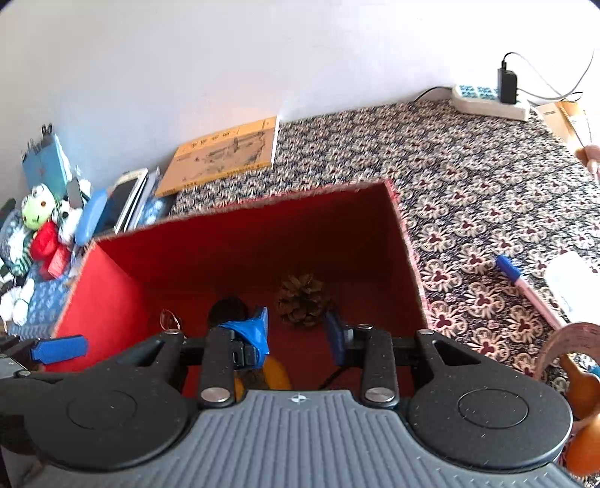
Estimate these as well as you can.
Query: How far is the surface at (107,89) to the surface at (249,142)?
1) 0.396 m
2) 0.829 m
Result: 1
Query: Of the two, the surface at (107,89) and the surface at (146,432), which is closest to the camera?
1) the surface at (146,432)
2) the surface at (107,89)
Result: 1
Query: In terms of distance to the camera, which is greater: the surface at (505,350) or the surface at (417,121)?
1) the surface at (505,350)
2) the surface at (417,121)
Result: 2
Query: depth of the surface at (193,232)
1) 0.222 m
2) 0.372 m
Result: 1
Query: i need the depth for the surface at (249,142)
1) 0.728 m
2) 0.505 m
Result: 2
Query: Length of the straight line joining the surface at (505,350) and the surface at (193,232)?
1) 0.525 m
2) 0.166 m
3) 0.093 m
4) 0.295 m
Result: 4
